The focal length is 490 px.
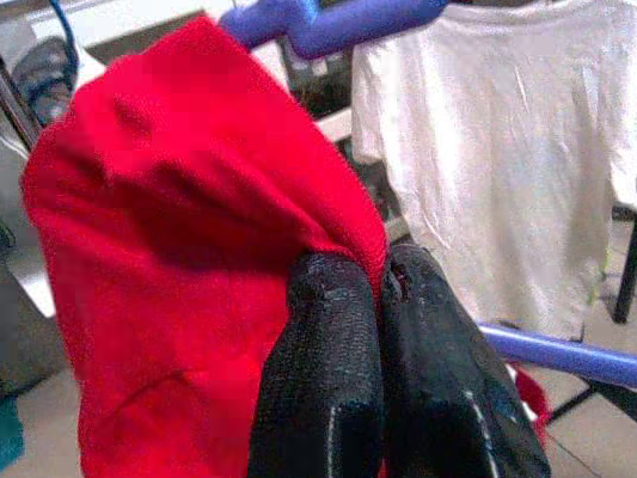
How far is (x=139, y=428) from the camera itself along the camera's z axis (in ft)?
0.414

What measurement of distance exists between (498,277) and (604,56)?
0.353 meters

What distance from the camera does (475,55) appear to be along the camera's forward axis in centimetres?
61.0

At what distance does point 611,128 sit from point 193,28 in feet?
2.091

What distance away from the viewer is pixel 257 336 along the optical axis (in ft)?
0.371

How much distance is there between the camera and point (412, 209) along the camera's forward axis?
0.710m

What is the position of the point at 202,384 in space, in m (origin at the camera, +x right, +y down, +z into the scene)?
(-0.028, 0.035, 0.116)

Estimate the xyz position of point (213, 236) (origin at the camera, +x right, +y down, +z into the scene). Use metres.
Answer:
(-0.023, -0.001, 0.104)

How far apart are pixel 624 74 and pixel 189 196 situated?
63.8 cm

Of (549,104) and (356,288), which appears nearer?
(356,288)

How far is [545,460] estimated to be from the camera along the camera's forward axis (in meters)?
0.061

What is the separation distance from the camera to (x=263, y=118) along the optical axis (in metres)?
0.094

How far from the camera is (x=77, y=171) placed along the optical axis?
0.352 feet

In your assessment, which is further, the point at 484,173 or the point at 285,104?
the point at 484,173

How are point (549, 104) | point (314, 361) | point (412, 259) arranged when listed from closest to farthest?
1. point (314, 361)
2. point (412, 259)
3. point (549, 104)

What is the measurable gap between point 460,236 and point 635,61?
0.313 meters

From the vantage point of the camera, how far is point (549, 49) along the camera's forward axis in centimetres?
58.1

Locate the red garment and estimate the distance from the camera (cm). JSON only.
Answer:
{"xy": [182, 299], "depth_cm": 11.3}
